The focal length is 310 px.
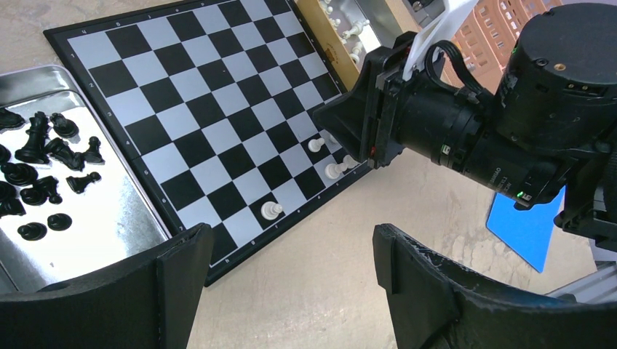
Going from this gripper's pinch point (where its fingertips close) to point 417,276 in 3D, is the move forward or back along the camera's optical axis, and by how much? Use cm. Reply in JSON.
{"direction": "back", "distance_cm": 5.2}

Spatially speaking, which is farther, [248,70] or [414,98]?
[248,70]

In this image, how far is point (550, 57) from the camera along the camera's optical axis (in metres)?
0.138

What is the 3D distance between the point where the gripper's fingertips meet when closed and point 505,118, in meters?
0.131

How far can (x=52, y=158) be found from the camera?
276 millimetres

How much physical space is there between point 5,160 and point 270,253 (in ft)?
0.821

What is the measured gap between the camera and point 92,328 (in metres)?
0.066

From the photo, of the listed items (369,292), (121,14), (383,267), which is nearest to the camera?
(383,267)

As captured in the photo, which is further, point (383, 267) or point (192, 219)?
point (192, 219)

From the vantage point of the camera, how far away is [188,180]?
313 mm

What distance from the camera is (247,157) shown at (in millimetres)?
345

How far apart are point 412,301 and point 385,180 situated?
1.164ft

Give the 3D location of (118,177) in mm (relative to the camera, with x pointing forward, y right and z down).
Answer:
(298, -186, 0)

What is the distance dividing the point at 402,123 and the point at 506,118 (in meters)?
0.076

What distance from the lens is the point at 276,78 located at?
38.2cm

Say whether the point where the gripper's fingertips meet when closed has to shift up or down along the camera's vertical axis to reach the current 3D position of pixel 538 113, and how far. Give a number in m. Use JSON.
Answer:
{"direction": "up", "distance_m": 0.056}

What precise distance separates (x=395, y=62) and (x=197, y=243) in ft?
0.593

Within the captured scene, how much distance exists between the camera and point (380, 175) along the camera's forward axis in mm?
444

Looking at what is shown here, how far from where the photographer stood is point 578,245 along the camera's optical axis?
635 mm

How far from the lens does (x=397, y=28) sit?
47.2 cm

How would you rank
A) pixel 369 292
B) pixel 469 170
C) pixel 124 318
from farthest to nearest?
1. pixel 369 292
2. pixel 469 170
3. pixel 124 318

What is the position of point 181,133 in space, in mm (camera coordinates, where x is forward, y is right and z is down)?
(319, -135, -45)

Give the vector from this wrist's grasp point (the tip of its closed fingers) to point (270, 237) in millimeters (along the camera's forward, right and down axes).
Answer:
(190, -38, 40)

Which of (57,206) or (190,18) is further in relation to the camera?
(190,18)

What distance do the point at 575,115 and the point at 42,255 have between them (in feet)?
1.254

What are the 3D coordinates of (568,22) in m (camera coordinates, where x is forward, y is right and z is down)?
(0.145, 0.120, -0.072)
